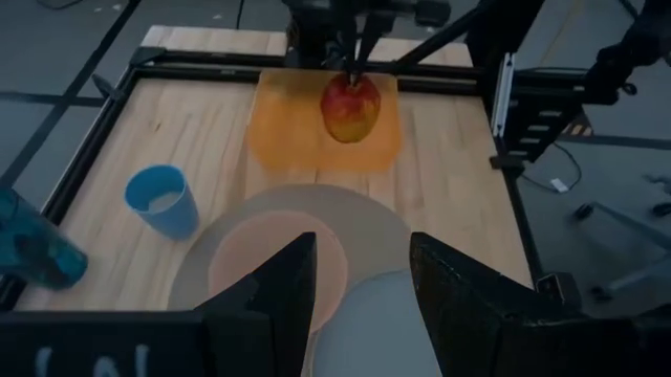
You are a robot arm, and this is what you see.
1. Is the light-blue cup less than 4 cm wide? (Y/N)
N
2. The apple is fixed in place; which horizontal direction should the light-blue cup be shifted to reach it?
right
3. Judging by the image, which way, down or up, should the apple go to reach the light-blue cup?
down
